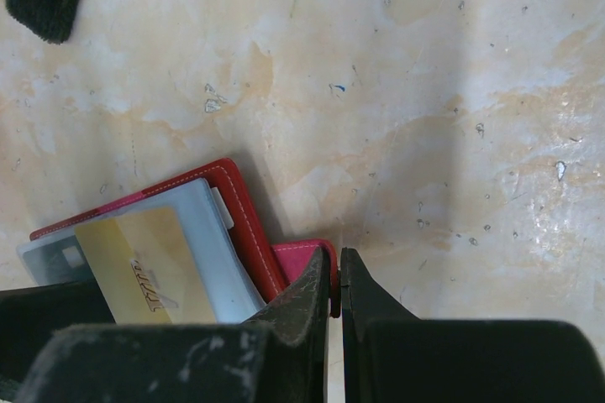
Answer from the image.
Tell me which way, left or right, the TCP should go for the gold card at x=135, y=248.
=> Left.
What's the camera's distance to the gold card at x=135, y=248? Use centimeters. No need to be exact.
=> 17 centimetres.
